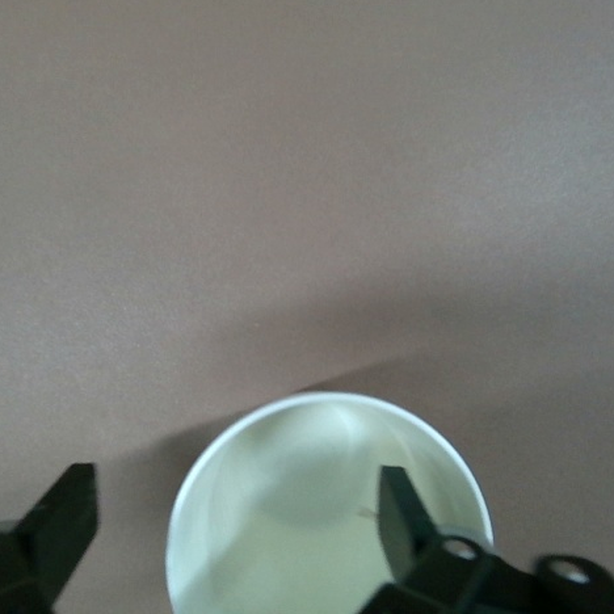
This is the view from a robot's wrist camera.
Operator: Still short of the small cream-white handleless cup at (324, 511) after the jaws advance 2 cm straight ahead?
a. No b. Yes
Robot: b. Yes
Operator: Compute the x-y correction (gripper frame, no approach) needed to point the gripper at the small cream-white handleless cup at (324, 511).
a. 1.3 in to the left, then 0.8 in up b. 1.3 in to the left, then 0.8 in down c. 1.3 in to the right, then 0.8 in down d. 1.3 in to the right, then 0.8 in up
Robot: c. 1.3 in to the right, then 0.8 in down
